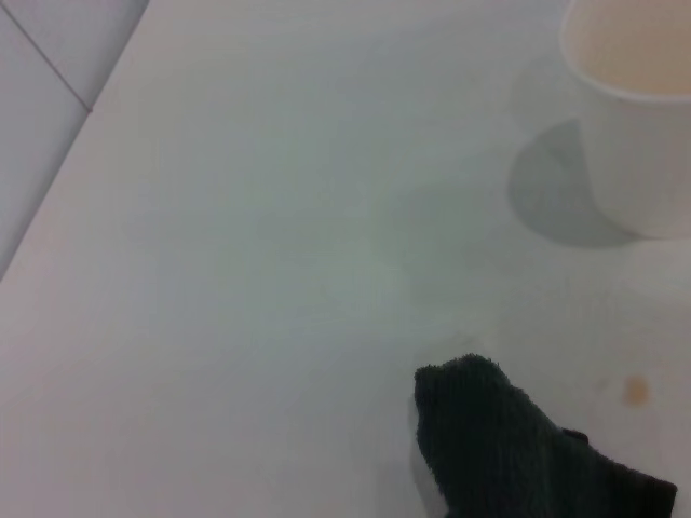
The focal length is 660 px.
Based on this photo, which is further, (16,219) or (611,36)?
(16,219)

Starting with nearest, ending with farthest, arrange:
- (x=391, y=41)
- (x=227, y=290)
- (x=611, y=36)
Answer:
(x=611, y=36)
(x=227, y=290)
(x=391, y=41)

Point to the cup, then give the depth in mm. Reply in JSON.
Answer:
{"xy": [632, 120], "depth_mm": 201}

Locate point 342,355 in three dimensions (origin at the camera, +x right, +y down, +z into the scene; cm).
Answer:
(0.2, 3.8, 26.7)

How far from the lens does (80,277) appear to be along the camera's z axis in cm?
33.9

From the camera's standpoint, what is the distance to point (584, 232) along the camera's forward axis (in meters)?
0.266

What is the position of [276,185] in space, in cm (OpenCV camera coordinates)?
(-3.1, -3.9, 33.5)

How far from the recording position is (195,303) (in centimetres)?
30.6

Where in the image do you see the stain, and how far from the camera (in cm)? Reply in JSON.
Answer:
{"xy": [636, 389], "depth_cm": 22.5}

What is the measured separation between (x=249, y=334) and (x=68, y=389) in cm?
8.8

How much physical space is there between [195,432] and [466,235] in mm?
139

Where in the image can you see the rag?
(509, 452)

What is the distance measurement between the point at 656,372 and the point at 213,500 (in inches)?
6.50

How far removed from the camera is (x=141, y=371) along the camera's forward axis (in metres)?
0.293

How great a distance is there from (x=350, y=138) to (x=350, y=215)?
52mm

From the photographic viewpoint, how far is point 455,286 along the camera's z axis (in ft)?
0.885

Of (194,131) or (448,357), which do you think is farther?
(194,131)

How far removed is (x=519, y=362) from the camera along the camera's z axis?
24.3cm

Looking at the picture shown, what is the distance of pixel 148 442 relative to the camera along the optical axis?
0.889 ft

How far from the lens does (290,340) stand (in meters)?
0.279
